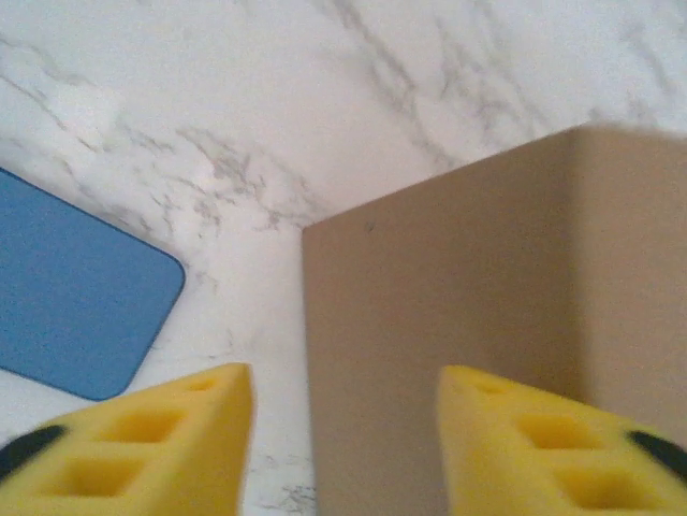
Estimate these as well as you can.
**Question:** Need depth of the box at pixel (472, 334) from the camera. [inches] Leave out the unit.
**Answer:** 4.3

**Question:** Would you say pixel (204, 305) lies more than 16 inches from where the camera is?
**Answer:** no

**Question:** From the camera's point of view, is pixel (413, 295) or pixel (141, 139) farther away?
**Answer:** pixel (141, 139)

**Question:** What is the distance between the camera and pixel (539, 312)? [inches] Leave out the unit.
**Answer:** 3.6

